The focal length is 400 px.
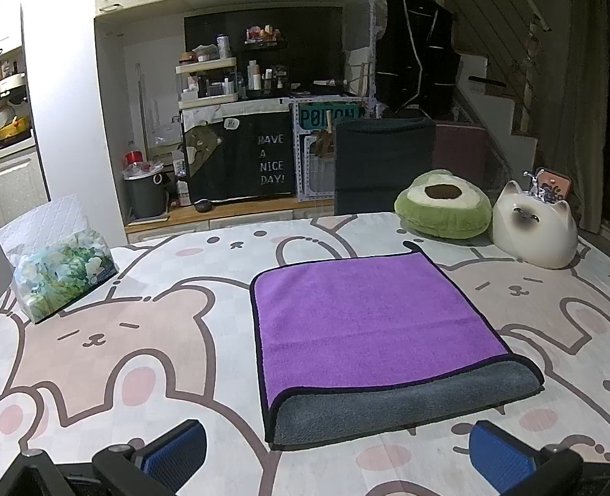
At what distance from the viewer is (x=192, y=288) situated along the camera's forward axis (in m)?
0.589

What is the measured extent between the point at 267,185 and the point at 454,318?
1.942 metres

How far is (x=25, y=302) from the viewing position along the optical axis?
51.5cm

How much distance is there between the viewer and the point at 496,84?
2.113 metres

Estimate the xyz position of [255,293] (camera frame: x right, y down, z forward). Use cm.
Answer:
(-6.9, 6.2, 55.7)

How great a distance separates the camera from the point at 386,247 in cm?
68.0

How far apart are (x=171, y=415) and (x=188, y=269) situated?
308 millimetres

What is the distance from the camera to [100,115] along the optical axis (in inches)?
74.39

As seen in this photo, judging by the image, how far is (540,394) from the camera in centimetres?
36.4

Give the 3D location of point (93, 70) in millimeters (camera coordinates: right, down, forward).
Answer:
(-1108, -989, 1771)

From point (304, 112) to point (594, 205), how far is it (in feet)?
7.471

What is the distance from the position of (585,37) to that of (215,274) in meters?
3.261

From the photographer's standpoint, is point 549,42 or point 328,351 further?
point 549,42

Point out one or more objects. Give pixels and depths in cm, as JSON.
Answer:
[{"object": "tissue pack", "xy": [57, 261], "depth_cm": 56.4}, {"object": "green avocado cushion", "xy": [444, 204], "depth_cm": 66.2}, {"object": "purple towel", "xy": [371, 320], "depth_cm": 49.1}]

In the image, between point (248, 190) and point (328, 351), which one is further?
point (248, 190)

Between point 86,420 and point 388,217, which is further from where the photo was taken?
point 388,217

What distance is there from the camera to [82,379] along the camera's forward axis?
1.379ft

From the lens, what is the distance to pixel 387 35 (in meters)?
1.909
